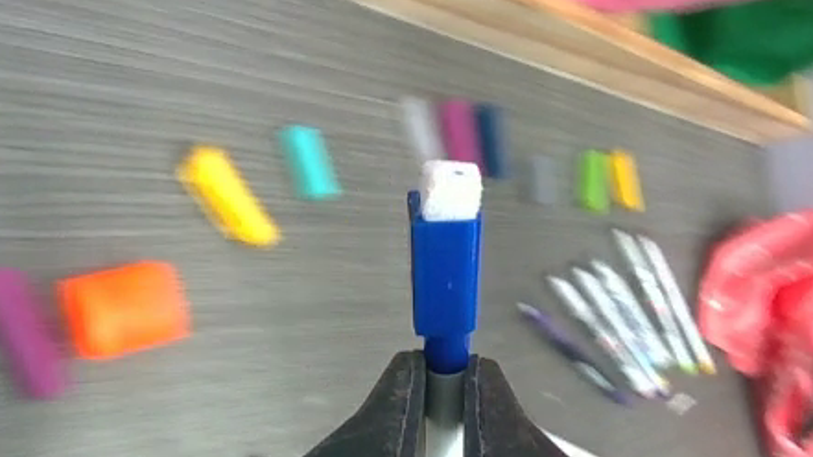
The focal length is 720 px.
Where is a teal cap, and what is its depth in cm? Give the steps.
Pixel: (306, 161)
Edges: (298, 126), (321, 199)
Span in the image = sqrt((321 - 298)^2 + (199 - 126)^2) = 77 px
True span ≈ 3.1 cm
Depth = focal length * true span / span in the image = 720 * 3.1 / 77 = 29.0 cm
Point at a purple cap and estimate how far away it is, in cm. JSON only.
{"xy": [15, 332], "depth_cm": 21.0}
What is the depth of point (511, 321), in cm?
40.2
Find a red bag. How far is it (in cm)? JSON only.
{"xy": [789, 323], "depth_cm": 60.1}
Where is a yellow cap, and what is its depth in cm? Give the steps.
Pixel: (227, 194)
Edges: (188, 150), (265, 246)
Span in the image = sqrt((265 - 188)^2 + (246 - 150)^2) = 123 px
True span ≈ 4.6 cm
Depth = focal length * true span / span in the image = 720 * 4.6 / 123 = 26.9 cm
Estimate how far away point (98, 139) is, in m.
0.244
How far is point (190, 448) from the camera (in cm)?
25.4
